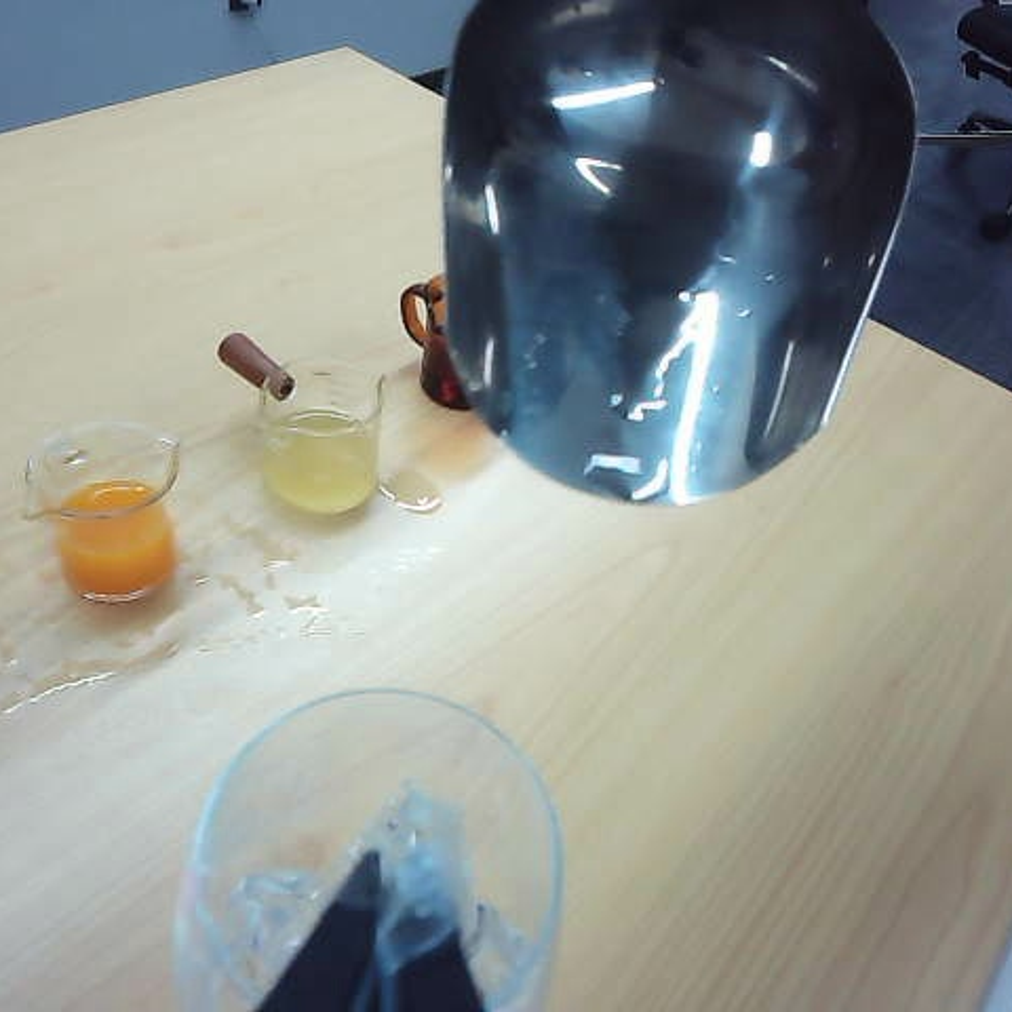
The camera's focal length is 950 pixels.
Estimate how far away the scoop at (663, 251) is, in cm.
25.6
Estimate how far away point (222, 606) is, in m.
0.45
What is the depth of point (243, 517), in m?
0.49
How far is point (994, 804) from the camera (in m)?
0.43
